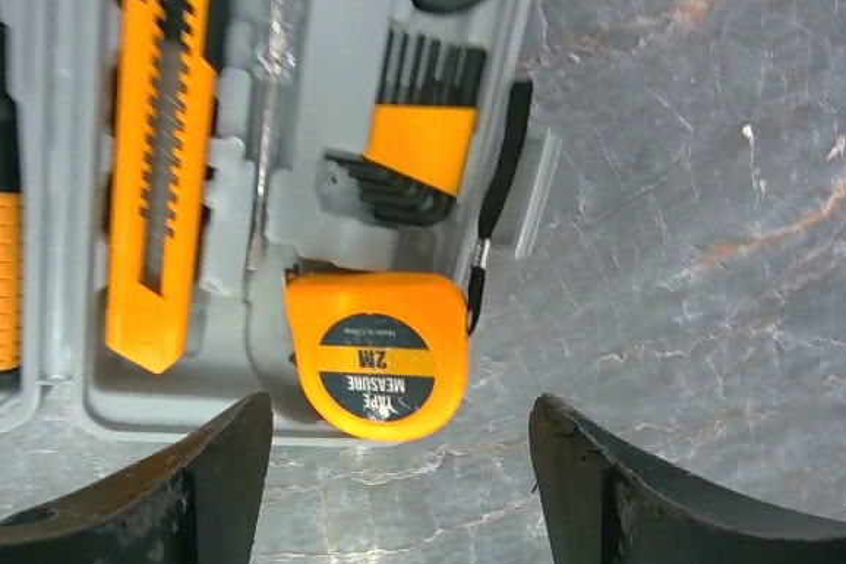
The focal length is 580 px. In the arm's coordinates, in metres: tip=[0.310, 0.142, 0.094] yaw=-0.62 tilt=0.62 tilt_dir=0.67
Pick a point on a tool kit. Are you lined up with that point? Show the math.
Tool kit: pixel (223, 192)
Where the gripper would land if it went straight down: (379, 368)
Error right in the picture ≈ -0.044 m
Error up in the picture ≈ 0.052 m
Picture right, in the arm's axes = (cos(yaw), sin(yaw)) = (cos(-0.62), sin(-0.62)) = (0.814, -0.581)
Picture up, in the arm's axes = (-sin(yaw), cos(yaw)) = (0.581, 0.814)
Move = error right × picture right + error up × picture up = -0.044 × (0.814, -0.581) + 0.052 × (0.581, 0.814) = (-0.006, 0.068) m
Goal = tip + move = (0.310, 0.142) + (-0.006, 0.068) = (0.304, 0.210) m
Length of the move = √((-0.006)² + 0.068²) = 0.068 m
Lined up (within 0.02 m)? 0.068 ≥ 0.02, so no
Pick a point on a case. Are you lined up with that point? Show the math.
Case: pixel (63, 27)
Where the gripper would land if it went straight down: (379, 368)
Error right in the picture ≈ -0.081 m
Error up in the picture ≈ 0.096 m
Picture right, in the arm's axes = (cos(yaw), sin(yaw)) = (cos(-0.62), sin(-0.62)) = (0.814, -0.581)
Picture up, in the arm's axes = (-sin(yaw), cos(yaw)) = (0.581, 0.814)
Move = error right × picture right + error up × picture up = -0.081 × (0.814, -0.581) + 0.096 × (0.581, 0.814) = (-0.010, 0.125) m
Goal = tip + move = (0.310, 0.142) + (-0.010, 0.125) = (0.300, 0.267) m
Length of the move = √((-0.010)² + 0.125²) = 0.125 m
Lined up (within 0.02 m)? 0.125 ≥ 0.02, so no
